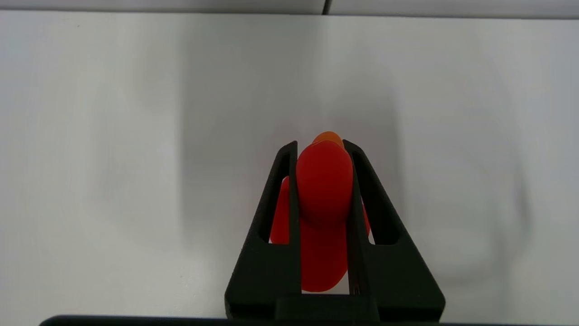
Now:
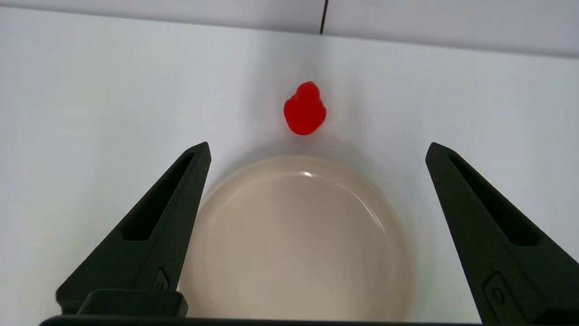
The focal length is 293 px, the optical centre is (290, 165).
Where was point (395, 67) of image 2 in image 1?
[498, 51]
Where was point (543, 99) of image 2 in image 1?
out of view
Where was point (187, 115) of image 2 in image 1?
[58, 216]
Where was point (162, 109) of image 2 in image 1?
out of view
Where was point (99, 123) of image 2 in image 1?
out of view
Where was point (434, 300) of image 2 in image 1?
out of view
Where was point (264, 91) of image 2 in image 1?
[235, 135]
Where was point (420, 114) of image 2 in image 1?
[558, 150]
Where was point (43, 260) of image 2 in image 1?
out of view
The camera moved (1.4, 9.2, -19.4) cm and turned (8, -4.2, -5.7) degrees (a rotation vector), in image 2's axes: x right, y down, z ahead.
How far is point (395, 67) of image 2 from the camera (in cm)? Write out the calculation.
Match in image 1: (498, 51)
Lens distortion: small
Corrected for the turn = (498, 51) rotated by (-8, 4.2, 5.7) degrees = (532, 113)
Shift in x = 532 - 395 = 137 px
Pixels from centre = 532 - 290 = 242 px
Depth = (focal length * move right - pixels from centre * move ahead) / shift = (293 * 1.4 - 242 * (-19.4)) / 137 = (410.2 - (-4694.8)) / 137 = 5105 / 137 = 37.3 cm
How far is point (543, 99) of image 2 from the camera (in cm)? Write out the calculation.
Match in image 1: out of view, so can't triangulate
Estimated depth ≈ 37.1 cm
